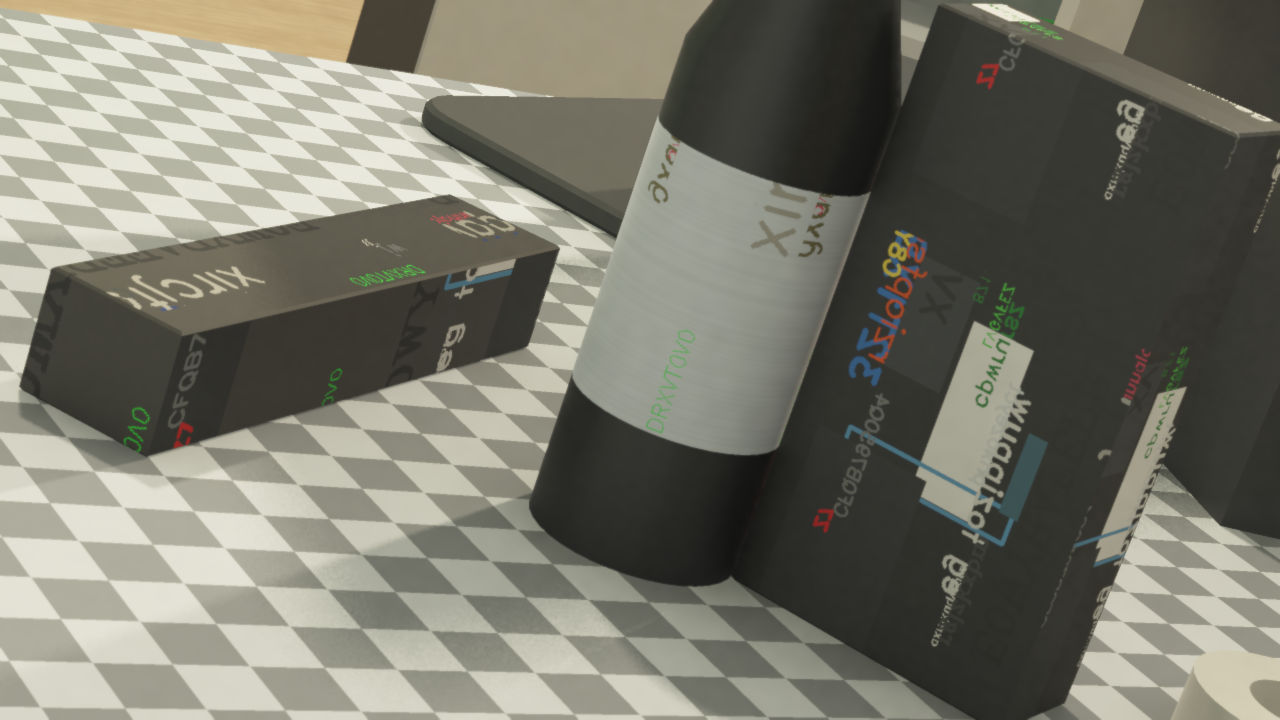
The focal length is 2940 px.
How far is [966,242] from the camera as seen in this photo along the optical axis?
75.9 cm

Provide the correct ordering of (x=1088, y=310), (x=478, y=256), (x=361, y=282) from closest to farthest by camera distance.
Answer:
(x=1088, y=310) → (x=361, y=282) → (x=478, y=256)

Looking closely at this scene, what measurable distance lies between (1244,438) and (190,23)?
386.3 centimetres

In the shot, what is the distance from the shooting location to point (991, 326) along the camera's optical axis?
757mm

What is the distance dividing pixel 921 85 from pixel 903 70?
5.265 ft

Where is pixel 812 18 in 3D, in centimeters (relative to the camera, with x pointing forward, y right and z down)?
(74.6, 4.4, -8.7)

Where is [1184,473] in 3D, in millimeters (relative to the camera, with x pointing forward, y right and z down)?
(1026, 190, 40)

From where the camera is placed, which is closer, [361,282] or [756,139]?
[756,139]

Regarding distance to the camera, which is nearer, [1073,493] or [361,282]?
[1073,493]

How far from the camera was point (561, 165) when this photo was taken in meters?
1.119

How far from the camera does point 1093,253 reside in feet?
2.427

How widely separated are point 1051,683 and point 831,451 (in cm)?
8.5

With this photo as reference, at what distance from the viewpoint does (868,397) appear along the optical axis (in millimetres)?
779

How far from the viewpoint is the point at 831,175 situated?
2.482ft

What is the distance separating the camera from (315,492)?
2.533 feet

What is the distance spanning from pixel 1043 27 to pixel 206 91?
16.53 inches

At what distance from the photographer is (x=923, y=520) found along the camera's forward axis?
773 mm
